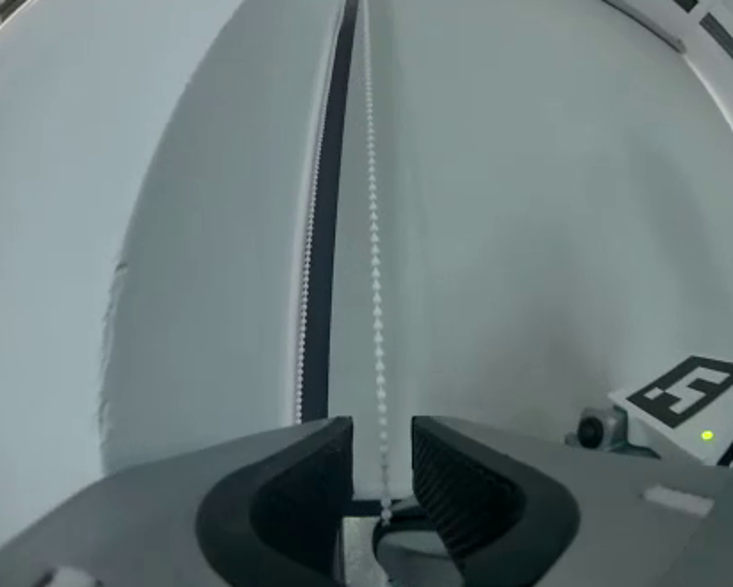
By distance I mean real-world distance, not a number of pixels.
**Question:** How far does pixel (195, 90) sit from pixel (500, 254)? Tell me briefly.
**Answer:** About 26.7 cm.

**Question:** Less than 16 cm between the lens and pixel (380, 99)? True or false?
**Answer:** false

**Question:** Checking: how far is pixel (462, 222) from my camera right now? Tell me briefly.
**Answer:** Approximately 25.7 cm.

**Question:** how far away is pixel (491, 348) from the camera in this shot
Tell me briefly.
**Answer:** Depth: 23.6 cm.

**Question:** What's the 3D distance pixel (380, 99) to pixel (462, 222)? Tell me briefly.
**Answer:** Somewhere around 18.3 cm.

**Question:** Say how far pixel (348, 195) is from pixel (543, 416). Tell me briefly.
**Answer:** ~29.4 cm

